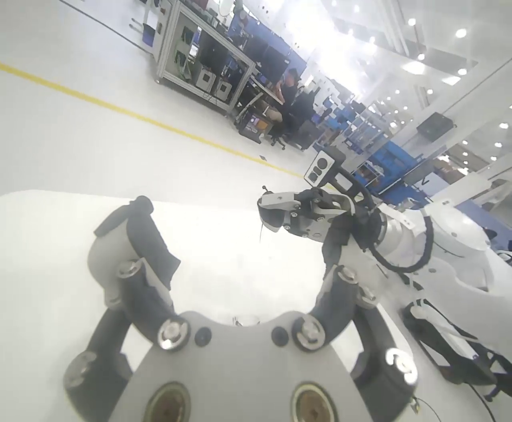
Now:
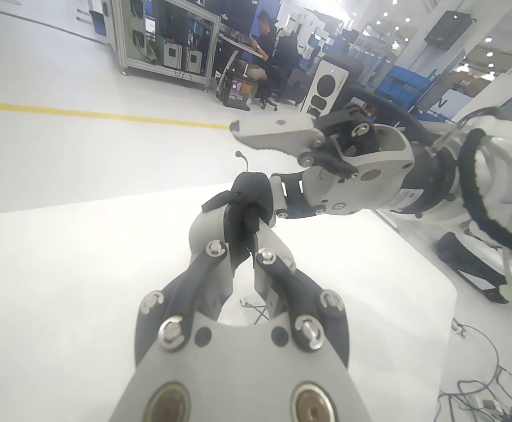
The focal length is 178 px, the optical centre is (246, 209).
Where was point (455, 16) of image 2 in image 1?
[441, 118]
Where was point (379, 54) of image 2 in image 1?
[378, 128]
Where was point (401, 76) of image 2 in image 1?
[394, 151]
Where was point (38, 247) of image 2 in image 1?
[74, 229]
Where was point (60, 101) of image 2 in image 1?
[92, 89]
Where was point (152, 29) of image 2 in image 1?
[194, 54]
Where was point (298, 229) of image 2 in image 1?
[288, 266]
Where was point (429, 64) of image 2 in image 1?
[418, 148]
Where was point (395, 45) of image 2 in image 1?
[393, 124]
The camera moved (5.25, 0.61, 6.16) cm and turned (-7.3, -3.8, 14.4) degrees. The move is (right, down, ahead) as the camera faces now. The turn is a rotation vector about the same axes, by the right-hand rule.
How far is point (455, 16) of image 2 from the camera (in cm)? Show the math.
In image 1: (441, 118)
Lens distortion: small
Without the rotation = (441, 118) rotated by (7.3, 3.8, -14.4) degrees = (453, 20)
Disparity in y = 20 − 16 = 4 px, too small to triangulate
Estimated depth ≈ 343.4 cm
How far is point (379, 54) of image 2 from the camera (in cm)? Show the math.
In image 1: (378, 128)
Lens distortion: small
Without the rotation = (378, 128) rotated by (7.3, 3.8, -14.4) degrees = (378, 56)
Disparity in y = 56 − 54 = 2 px, too small to triangulate
Estimated depth ≈ 412.3 cm
